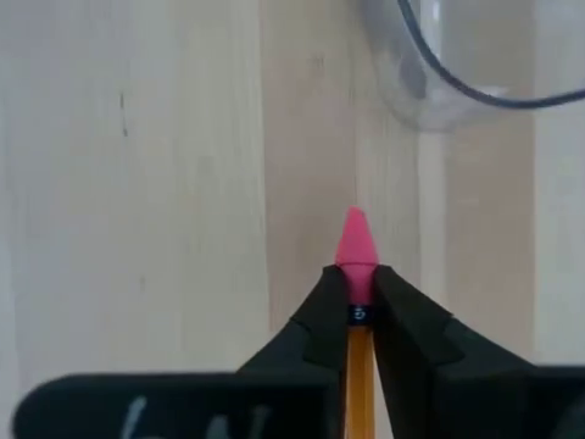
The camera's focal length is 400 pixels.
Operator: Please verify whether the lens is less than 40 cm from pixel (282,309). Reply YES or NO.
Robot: YES
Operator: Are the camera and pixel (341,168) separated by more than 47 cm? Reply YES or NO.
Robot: NO
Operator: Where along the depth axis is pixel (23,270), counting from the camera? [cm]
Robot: 22.5 cm
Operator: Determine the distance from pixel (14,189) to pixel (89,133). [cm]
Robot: 5.2 cm
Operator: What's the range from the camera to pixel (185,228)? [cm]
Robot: 21.5 cm
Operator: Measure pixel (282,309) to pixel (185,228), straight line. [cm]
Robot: 6.6 cm
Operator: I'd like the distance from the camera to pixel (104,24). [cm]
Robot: 21.3 cm
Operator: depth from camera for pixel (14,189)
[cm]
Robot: 22.3 cm
